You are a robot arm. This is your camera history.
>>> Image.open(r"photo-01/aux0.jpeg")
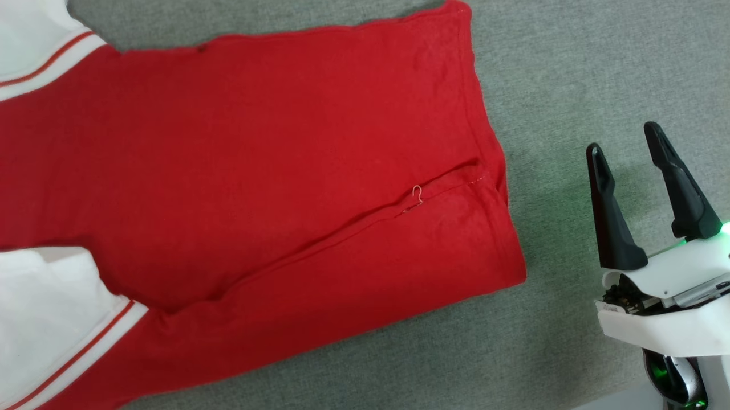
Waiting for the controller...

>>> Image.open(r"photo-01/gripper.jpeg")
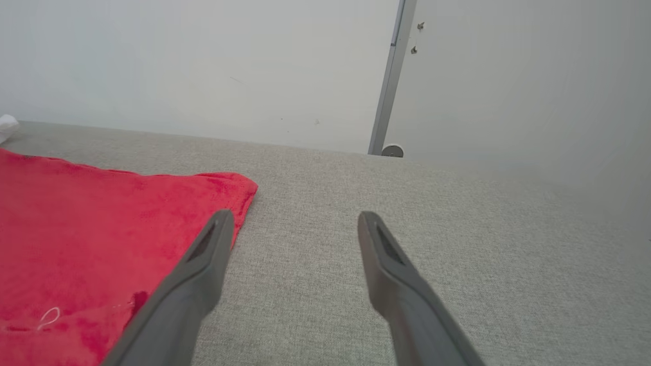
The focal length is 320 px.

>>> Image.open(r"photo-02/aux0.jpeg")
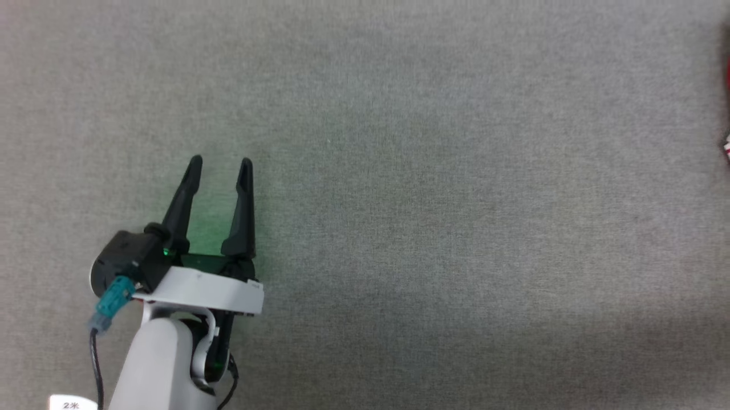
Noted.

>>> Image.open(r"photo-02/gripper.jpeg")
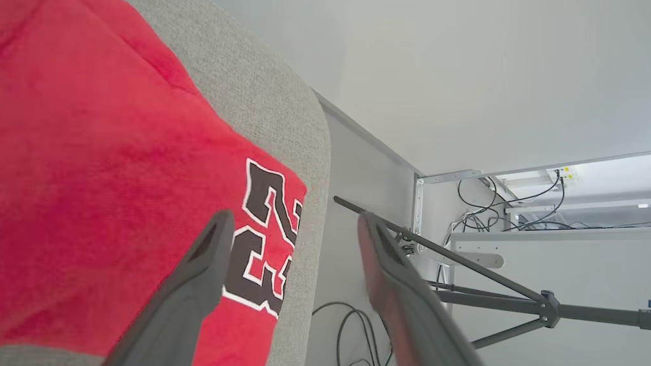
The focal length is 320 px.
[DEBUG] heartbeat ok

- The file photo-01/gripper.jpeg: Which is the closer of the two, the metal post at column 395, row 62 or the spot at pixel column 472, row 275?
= spot at pixel column 472, row 275
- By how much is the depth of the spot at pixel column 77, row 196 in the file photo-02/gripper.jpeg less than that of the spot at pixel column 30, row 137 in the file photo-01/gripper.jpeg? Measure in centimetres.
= 17.3
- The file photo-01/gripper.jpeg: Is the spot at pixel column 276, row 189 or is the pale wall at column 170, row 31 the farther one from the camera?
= pale wall at column 170, row 31
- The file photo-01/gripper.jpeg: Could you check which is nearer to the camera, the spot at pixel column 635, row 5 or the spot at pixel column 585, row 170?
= spot at pixel column 635, row 5
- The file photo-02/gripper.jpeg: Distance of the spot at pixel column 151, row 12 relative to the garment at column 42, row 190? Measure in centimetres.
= 14.0
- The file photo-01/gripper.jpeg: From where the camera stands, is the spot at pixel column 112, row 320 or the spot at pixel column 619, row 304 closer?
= spot at pixel column 112, row 320
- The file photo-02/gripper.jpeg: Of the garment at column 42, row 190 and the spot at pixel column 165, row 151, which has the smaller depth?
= garment at column 42, row 190
